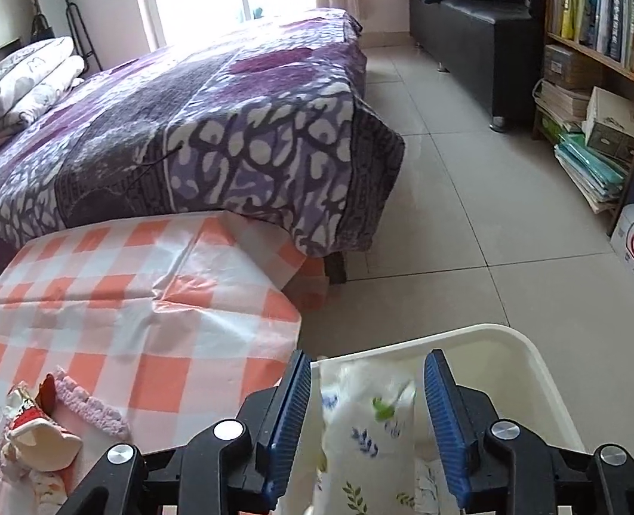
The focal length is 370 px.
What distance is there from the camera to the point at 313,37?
32.21 inches

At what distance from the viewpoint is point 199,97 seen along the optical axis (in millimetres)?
595

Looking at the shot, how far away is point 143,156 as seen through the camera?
0.510 metres

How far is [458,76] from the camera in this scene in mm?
1243

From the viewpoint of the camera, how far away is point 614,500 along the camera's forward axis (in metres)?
0.039

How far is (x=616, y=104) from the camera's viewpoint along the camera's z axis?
0.570m

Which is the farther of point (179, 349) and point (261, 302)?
point (261, 302)

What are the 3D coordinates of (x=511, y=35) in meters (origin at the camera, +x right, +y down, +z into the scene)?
(0.512, -0.632, 0.783)

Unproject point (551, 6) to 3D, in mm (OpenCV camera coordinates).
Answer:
(602, -707, 676)

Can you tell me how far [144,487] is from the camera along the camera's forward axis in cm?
6.3

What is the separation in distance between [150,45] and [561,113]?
8.479 ft

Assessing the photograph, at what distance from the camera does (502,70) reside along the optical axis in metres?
0.865

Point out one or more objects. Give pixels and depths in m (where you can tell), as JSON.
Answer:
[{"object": "checked cloth", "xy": [131, 323], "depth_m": 0.349}, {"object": "pink band", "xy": [89, 401]}, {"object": "paper cup", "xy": [363, 454]}, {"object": "white bin", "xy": [524, 358], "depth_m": 0.256}]

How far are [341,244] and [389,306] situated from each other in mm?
163

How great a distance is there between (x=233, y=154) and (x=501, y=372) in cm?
42.2

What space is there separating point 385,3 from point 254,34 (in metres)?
1.340

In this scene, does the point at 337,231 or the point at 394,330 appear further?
the point at 394,330

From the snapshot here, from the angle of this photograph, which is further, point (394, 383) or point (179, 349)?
point (179, 349)
